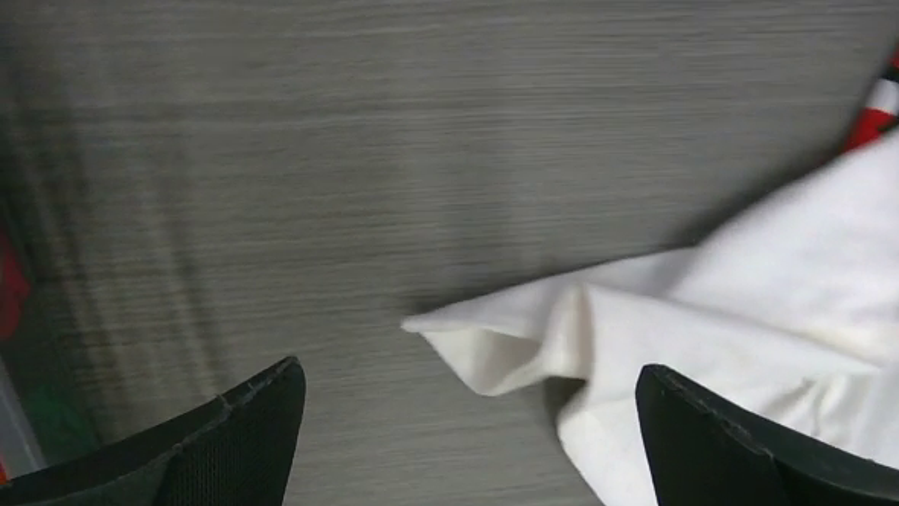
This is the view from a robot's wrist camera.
(1) left or right of the jaws: the white cloth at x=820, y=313
Options: left | right
Solution: right
(2) find the forward offset of the white cloth from the fingertips along the tool axis
Options: 0.03 meters | 0.19 meters | 0.05 meters | 0.10 meters
Solution: 0.10 meters
